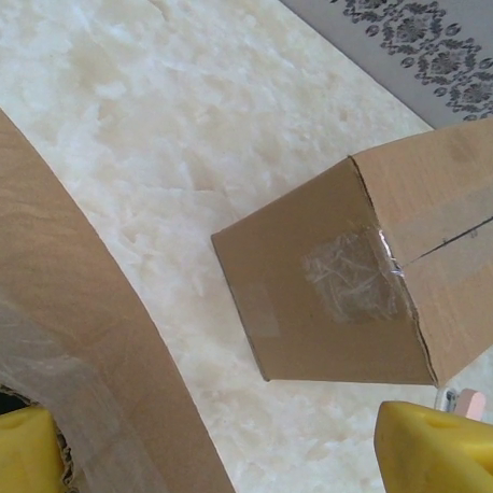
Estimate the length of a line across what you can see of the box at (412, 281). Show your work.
True size ~ 13.0 cm
Edge pixels: (364, 152), (448, 379)
Apparent size = sqrt((448 - 364)**2 + (379 - 152)**2) = 242 px
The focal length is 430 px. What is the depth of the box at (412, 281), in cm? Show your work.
Distance from the camera = focal length * true size / apparent size = 430 * 13.0 / 242 = 23.1 cm
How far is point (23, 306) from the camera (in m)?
0.119
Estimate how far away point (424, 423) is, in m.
0.080
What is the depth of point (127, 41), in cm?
36.1
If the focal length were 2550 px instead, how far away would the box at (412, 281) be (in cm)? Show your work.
Distance from the camera = focal length * true size / apparent size = 2550 * 13.0 / 242 = 137.0 cm
